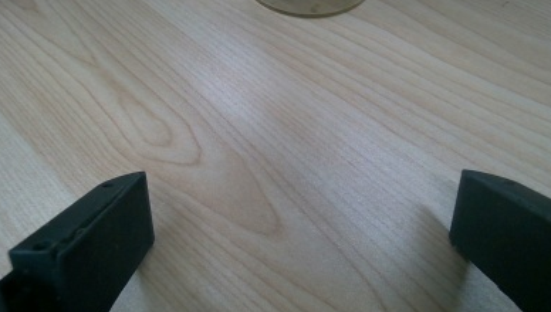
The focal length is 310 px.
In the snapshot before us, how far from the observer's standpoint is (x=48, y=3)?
5.73 inches

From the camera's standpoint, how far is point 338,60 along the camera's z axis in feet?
0.425

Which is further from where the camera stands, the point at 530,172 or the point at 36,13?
the point at 36,13

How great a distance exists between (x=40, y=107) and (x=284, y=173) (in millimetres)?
98

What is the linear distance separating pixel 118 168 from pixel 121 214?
45 millimetres

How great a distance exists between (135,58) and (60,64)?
3.1 cm

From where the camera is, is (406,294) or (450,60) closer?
(406,294)

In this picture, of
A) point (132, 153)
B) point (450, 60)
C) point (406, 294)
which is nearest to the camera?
point (406, 294)

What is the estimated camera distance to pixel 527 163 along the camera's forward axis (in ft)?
0.354

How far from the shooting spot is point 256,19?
14.1 centimetres

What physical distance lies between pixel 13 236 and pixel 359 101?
12.7 centimetres

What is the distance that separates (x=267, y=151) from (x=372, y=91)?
49mm

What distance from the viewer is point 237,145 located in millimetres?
111

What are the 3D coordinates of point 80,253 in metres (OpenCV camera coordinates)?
(-0.035, 0.017, 0.054)

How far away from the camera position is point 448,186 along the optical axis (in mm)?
104

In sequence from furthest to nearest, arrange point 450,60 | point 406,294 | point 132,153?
point 450,60
point 132,153
point 406,294

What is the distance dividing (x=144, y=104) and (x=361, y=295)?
101 mm

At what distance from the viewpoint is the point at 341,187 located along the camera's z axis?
104 mm

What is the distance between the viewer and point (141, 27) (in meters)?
0.138

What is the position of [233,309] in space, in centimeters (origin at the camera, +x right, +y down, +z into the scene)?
(-1.2, 4.4, 8.6)

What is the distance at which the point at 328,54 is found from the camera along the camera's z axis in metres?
0.131

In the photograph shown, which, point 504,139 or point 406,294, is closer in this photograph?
point 406,294

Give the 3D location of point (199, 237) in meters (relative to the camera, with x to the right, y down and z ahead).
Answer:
(-0.024, 0.025, 0.096)
